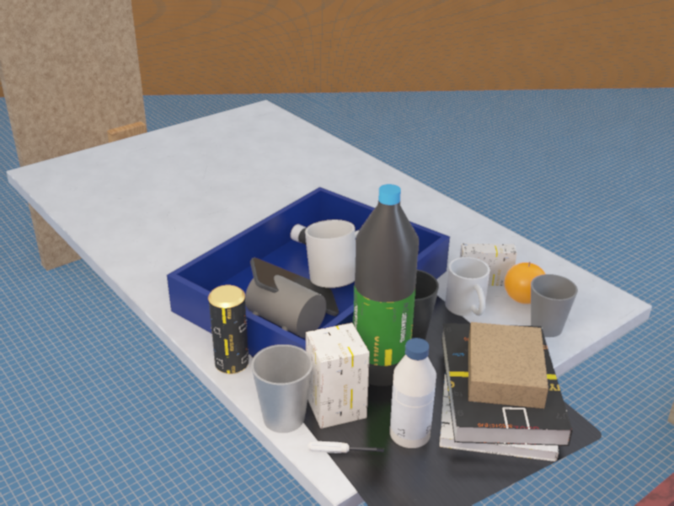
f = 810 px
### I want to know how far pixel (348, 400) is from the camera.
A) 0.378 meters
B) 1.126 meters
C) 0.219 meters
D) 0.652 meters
B

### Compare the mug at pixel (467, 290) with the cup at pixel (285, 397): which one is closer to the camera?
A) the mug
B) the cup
B

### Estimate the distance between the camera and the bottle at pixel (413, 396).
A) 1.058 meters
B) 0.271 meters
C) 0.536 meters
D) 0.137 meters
A

